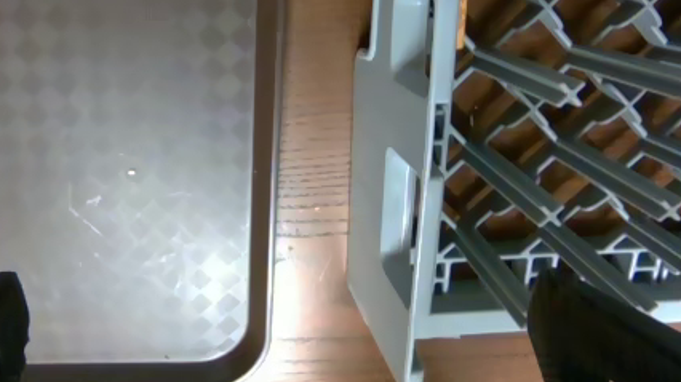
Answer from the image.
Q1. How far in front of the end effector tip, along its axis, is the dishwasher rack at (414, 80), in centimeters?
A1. 12.7 centimeters along the approach axis.

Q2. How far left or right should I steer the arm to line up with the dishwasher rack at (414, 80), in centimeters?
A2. Should be 6.0 centimeters right.

